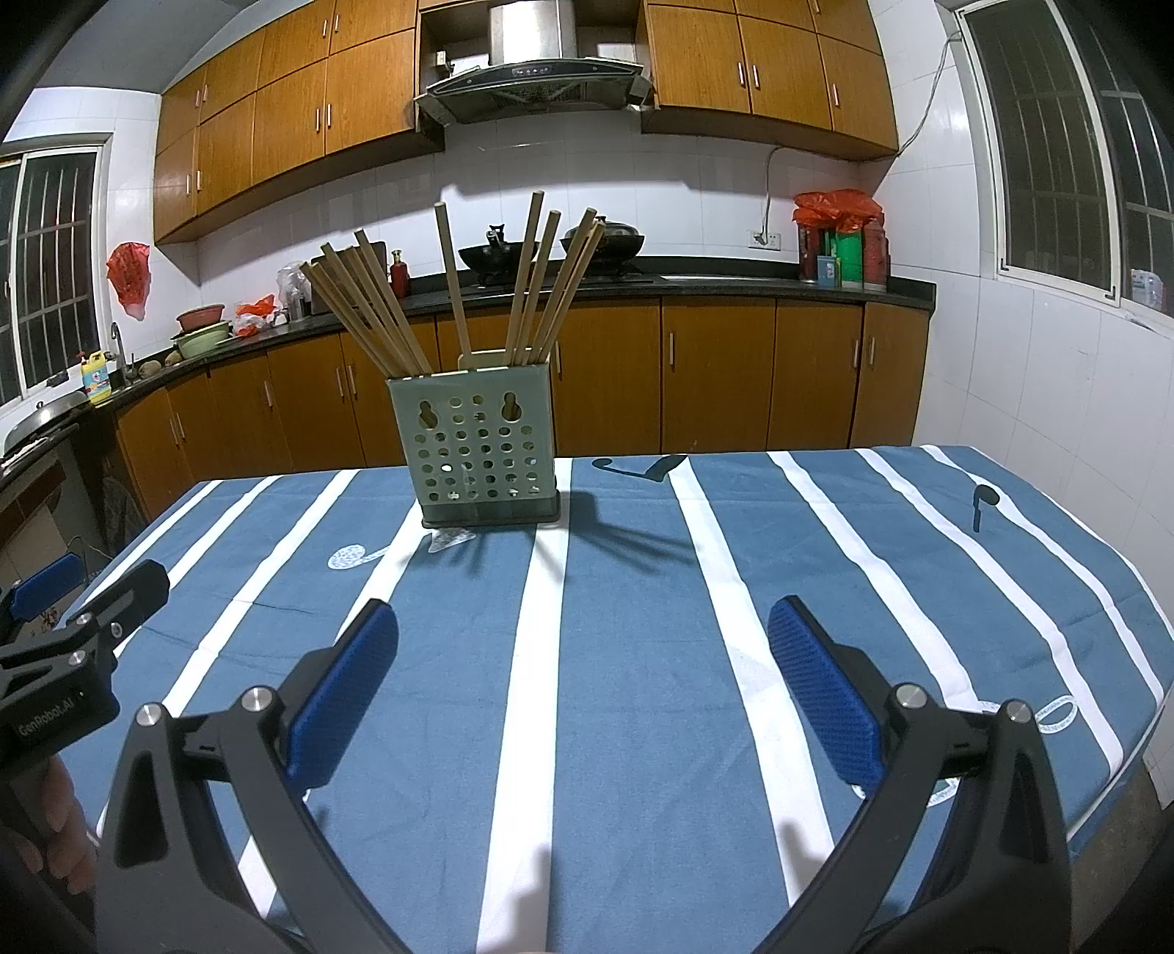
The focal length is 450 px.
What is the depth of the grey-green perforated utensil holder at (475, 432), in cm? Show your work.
Actual size ≈ 12.8 cm
Opposite edges: (403, 445), (553, 434)
Size in pixels = √((553 − 403)² + (445 − 434)²) = 150 px
Depth = focal length × actual size ÷ size in pixels = 450 × 12.8 ÷ 150 = 38.4 cm
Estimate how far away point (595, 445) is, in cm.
161.7
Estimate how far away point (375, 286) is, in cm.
27.7
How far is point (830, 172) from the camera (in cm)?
157.6
